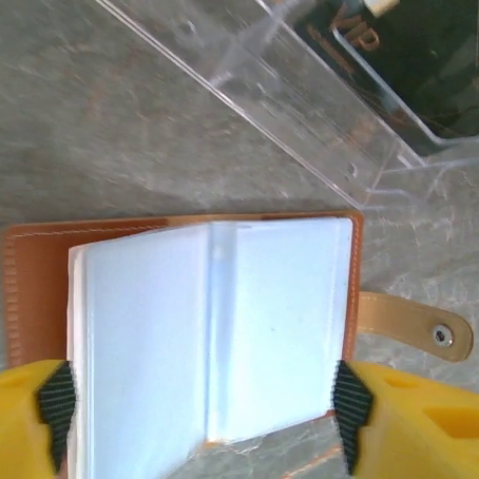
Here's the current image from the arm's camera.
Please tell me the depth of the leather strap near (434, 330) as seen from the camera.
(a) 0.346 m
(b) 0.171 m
b
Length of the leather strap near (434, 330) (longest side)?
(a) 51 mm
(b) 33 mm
a
